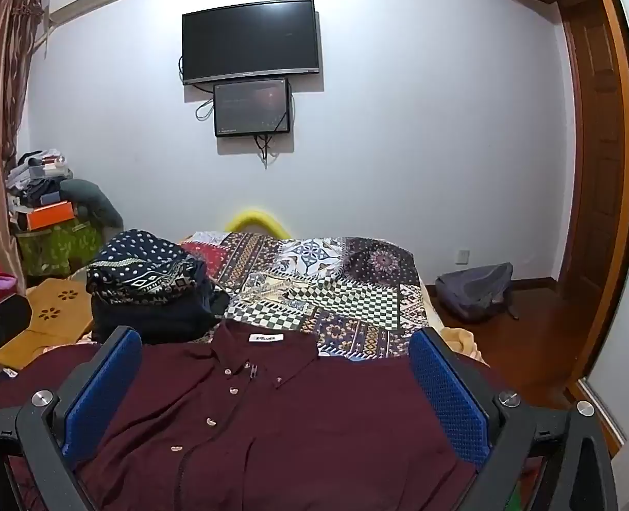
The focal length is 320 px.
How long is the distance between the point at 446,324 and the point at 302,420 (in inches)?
54.78

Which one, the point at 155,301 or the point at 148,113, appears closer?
the point at 155,301

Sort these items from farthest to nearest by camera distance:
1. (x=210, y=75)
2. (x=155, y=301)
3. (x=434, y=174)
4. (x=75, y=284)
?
(x=434, y=174), (x=210, y=75), (x=75, y=284), (x=155, y=301)

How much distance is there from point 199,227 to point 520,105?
2.115 meters

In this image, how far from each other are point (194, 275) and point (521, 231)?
2004 millimetres

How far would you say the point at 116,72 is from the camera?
1403 mm

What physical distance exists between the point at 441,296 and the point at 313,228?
2.680 feet

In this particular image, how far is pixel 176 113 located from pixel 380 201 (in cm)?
124.0

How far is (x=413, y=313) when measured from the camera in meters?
0.755

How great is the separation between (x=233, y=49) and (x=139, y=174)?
2.980 feet

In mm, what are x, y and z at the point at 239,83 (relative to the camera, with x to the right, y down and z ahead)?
(-359, -877, 1410)

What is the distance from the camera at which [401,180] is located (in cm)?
166.4

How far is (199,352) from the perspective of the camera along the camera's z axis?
20.09 inches

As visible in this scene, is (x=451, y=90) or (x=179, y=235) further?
(x=179, y=235)

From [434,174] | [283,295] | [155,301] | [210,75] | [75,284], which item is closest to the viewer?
[155,301]

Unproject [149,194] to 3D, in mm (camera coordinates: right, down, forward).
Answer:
(-970, -361, 1674)

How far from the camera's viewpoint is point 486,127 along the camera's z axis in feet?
5.084

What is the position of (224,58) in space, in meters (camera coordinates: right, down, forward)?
(-0.435, -1.020, 1.363)

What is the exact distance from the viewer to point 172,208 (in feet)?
5.596

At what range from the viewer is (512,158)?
160.6 centimetres

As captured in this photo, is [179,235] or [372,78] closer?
[372,78]

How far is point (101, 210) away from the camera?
1.557 meters

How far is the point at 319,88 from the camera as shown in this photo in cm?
149.3
